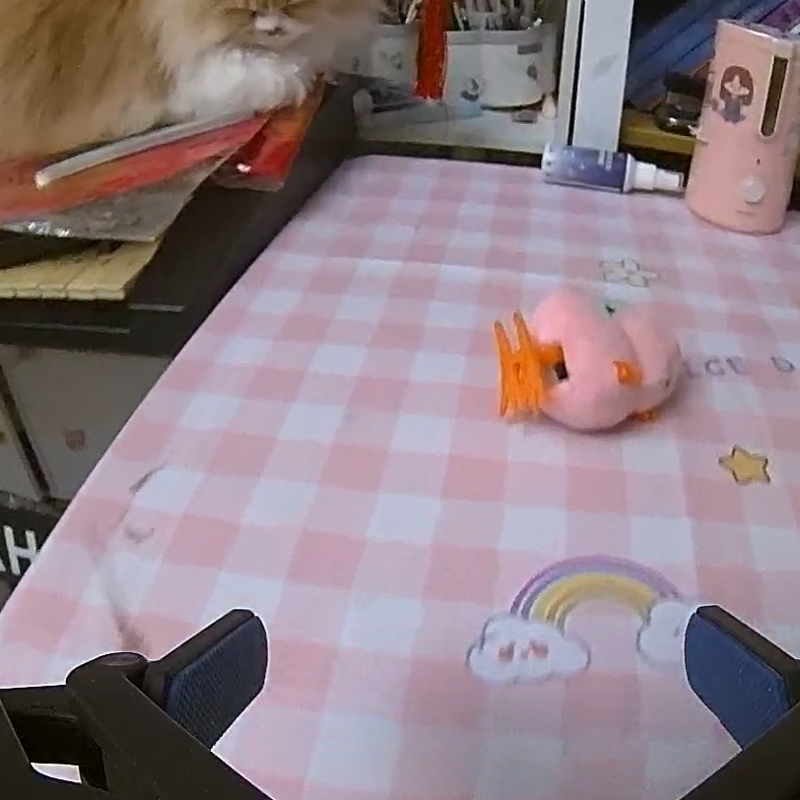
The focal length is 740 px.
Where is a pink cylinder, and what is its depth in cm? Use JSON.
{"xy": [758, 83], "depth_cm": 46.1}
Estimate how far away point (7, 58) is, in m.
0.409
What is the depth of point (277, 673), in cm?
23.4
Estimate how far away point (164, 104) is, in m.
0.469
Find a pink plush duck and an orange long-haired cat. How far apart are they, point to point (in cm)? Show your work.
Pink plush duck: at (587, 367), depth ≈ 30.8 cm
Orange long-haired cat: at (117, 30), depth ≈ 44.6 cm
Difference across the image ≈ 42.5 cm
Depth difference = 44.6 − 30.8 = 13.8 cm
Total distance = √(difference across the image² + depth difference²) = √(42.5² + 13.8²) = 44.7 cm
